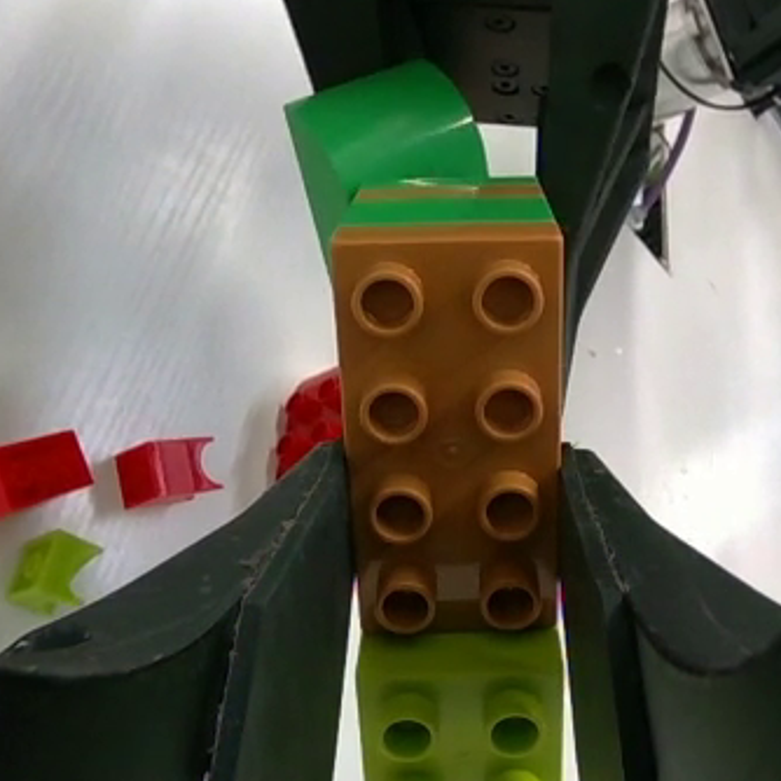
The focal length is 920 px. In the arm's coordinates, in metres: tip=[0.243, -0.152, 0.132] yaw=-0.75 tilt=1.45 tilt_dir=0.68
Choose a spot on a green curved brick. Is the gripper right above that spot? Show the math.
Green curved brick: at (461, 709)
Spot straight below the gripper: (52, 616)
Gap right in the picture: about 0.007 m
Gap up in the picture: about -0.036 m
Picture right, in the arm's axes = (cos(yaw), sin(yaw)) = (cos(-0.75), sin(-0.75)) = (0.732, -0.682)
Picture up, in the arm's axes = (-sin(yaw), cos(yaw)) = (0.682, 0.732)
Move = gap right * picture right + gap up * picture up = 0.007 * (0.732, -0.682) + (-0.036) * (0.682, 0.732) = (-0.019, -0.031) m
New position = tip + move = (0.243, -0.152) + (-0.019, -0.031) = (0.224, -0.183) m
Distance to move = sqrt((-0.019)^2 + (-0.031)^2) = 0.036 m
Lined up (within 0.02 m)? 0.036 >= 0.02, so no
